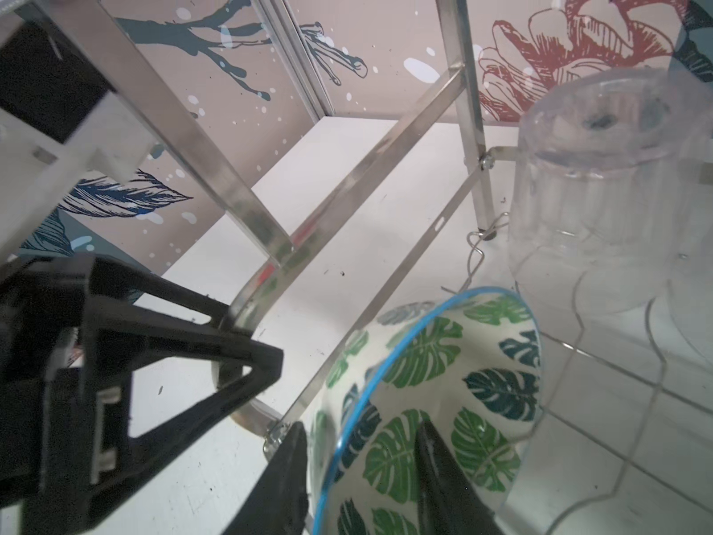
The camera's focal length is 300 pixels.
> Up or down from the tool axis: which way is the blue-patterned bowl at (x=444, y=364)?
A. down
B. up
A. down
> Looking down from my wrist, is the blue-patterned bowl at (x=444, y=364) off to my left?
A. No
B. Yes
A. No
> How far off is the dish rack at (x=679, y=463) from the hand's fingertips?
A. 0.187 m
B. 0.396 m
A. 0.187 m
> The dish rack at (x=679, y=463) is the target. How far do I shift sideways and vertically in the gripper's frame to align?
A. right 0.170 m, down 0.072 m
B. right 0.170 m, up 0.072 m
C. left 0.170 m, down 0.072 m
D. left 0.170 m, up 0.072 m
A. right 0.170 m, down 0.072 m
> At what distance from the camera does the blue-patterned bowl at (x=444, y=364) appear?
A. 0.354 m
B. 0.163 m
B. 0.163 m
